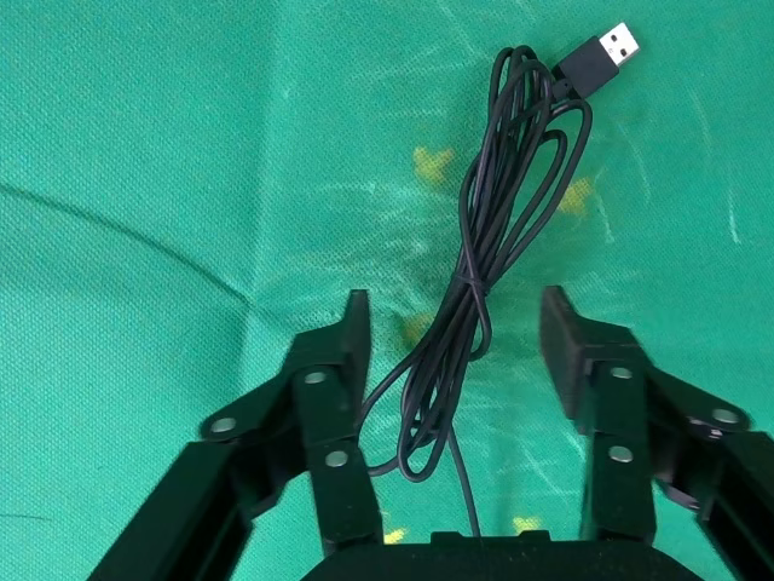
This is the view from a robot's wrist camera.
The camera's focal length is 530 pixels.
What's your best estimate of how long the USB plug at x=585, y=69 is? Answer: That's around 1.3 inches.
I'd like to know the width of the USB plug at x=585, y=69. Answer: Somewhere near 0.6 inches.
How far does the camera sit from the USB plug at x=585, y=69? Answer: About 6.9 inches from the camera.
